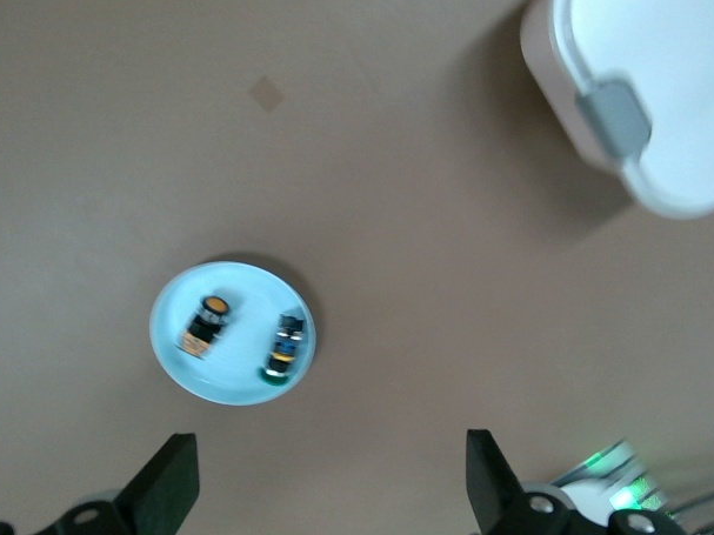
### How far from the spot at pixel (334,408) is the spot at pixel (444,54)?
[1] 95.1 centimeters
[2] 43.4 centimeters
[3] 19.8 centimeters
2

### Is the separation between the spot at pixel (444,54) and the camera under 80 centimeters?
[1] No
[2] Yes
2

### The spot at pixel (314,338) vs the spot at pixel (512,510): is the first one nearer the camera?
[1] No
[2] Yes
1

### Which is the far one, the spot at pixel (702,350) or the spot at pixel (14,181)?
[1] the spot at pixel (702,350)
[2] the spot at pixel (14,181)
1

